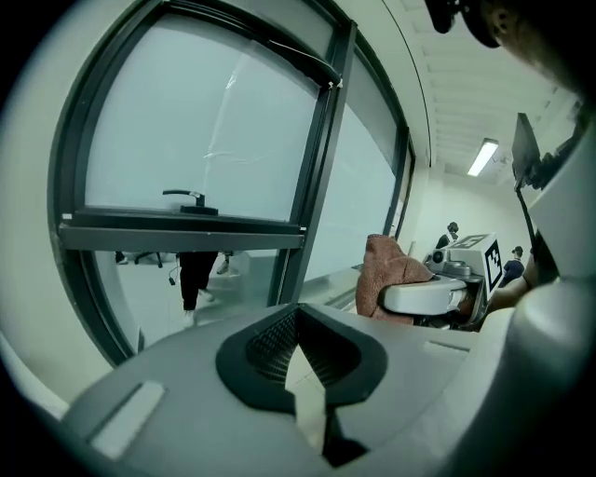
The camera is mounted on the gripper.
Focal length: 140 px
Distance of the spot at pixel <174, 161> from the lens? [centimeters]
Approx. 32.0 cm.
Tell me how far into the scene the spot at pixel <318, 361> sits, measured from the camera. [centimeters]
Approx. 8.0 cm.
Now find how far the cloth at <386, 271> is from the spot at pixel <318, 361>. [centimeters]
Approx. 11.2 cm.
